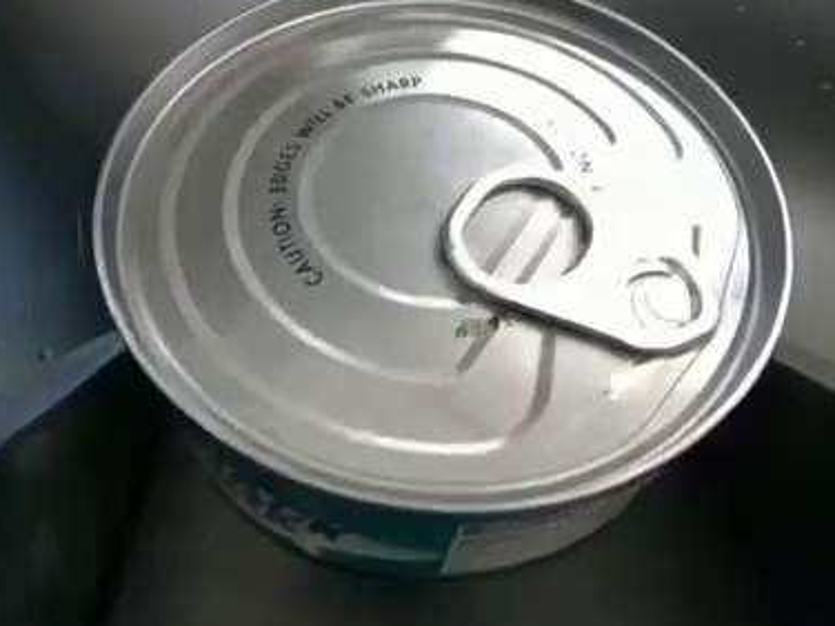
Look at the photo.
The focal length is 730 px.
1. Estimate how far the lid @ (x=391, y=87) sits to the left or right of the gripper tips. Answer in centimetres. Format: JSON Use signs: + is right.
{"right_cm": -0.8}
